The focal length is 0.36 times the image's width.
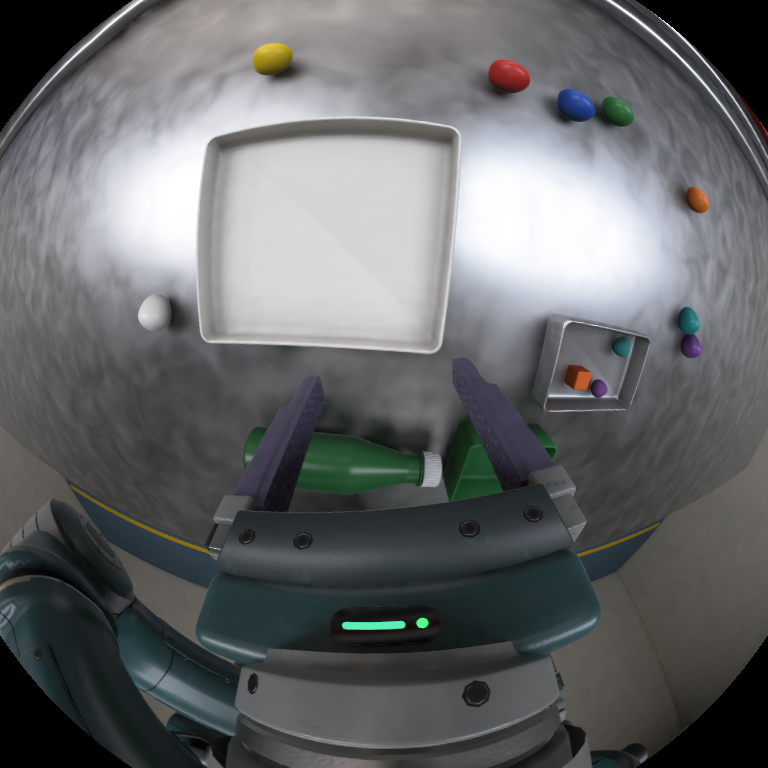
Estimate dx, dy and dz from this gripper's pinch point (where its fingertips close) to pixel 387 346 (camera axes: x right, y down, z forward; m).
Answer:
(0.001, -0.025, 0.039)

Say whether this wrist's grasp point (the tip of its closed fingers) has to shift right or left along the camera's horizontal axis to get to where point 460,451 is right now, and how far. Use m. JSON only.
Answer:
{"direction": "right", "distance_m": 0.068}

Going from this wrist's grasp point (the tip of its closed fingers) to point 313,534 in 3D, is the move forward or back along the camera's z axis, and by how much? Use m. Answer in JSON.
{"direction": "back", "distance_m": 0.113}

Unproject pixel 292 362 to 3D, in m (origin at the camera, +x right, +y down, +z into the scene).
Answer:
(-0.081, -0.019, 0.235)

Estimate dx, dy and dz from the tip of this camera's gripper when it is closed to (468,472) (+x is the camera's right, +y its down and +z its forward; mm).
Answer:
(93, 102, 120)

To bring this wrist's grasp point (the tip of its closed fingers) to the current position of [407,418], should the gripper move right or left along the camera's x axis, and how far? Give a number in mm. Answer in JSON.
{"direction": "right", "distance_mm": 21}

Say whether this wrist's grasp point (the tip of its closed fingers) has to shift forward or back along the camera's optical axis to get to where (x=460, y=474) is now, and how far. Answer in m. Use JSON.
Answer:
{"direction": "forward", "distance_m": 0.067}

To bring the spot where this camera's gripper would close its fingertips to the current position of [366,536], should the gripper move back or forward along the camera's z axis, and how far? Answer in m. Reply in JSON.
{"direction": "back", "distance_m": 0.114}

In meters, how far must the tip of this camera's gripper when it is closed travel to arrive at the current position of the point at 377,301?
0.076

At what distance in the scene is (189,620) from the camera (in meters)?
1.928

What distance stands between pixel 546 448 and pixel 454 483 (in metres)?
0.104

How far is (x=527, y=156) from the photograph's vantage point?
6.21 inches

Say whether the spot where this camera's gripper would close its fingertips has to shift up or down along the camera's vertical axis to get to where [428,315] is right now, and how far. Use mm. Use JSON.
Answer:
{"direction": "up", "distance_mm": 52}

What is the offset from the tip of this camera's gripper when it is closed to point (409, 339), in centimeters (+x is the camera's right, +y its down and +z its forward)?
(1.9, -3.3, 5.5)

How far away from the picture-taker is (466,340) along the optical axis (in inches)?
9.02

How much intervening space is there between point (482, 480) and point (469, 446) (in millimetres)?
94

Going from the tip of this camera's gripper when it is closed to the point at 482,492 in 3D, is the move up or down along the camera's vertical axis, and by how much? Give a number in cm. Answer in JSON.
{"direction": "down", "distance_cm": 12.0}

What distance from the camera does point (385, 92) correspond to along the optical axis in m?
0.136

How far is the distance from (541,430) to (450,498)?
11.7cm

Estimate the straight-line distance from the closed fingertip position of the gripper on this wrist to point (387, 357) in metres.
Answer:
0.070
